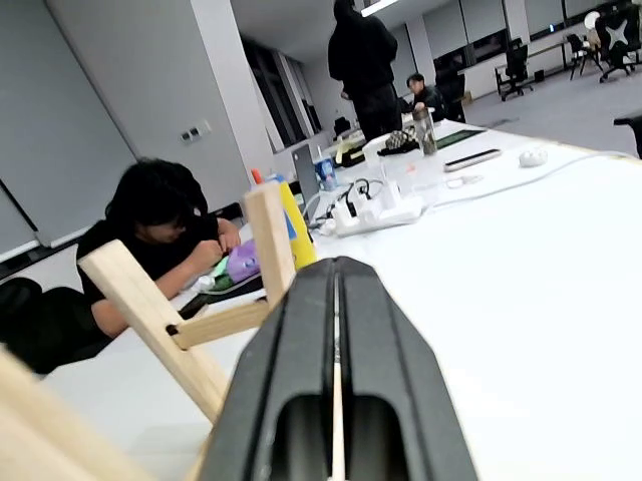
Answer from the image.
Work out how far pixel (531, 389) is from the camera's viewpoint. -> 0.258 meters
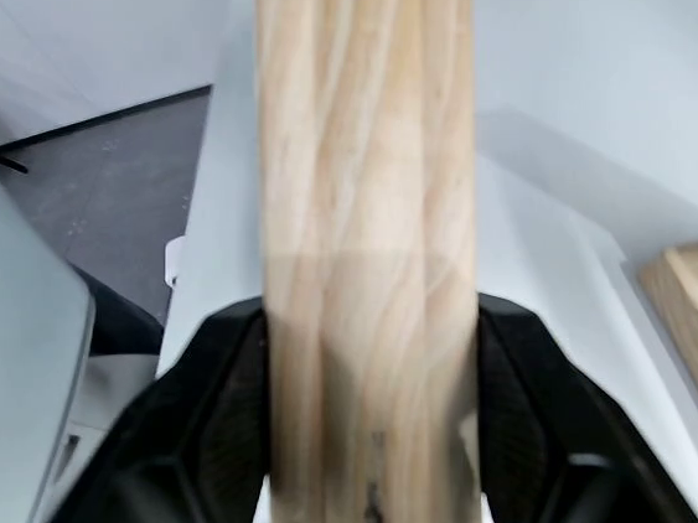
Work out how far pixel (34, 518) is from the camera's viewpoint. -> 0.137 meters
